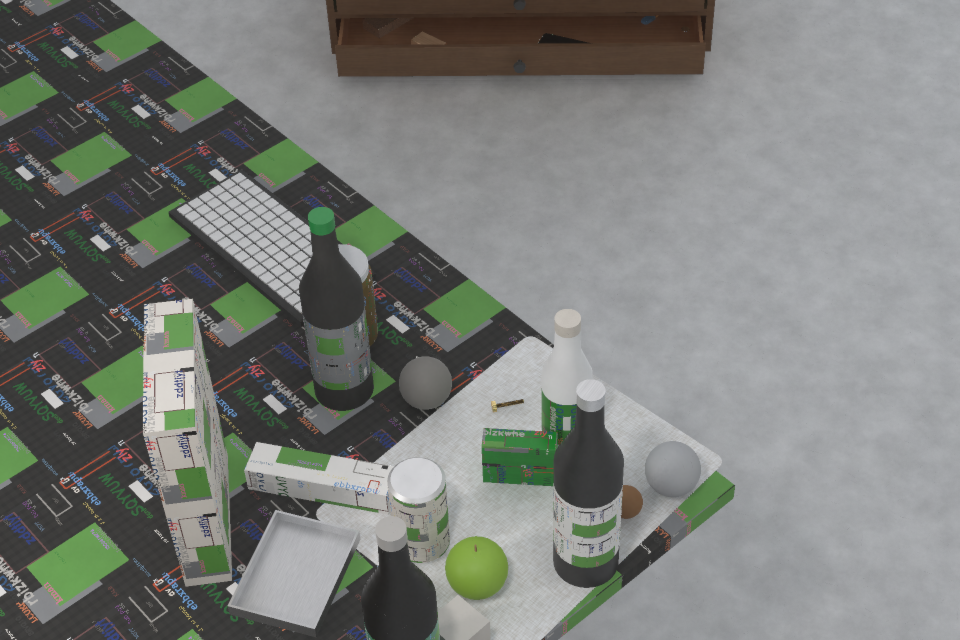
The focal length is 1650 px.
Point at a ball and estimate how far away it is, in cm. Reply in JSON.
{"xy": [425, 382], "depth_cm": 203.3}
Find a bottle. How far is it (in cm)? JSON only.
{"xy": [587, 495], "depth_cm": 176.3}
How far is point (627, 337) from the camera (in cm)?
319.5
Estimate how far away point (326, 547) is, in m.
1.935
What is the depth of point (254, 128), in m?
2.472
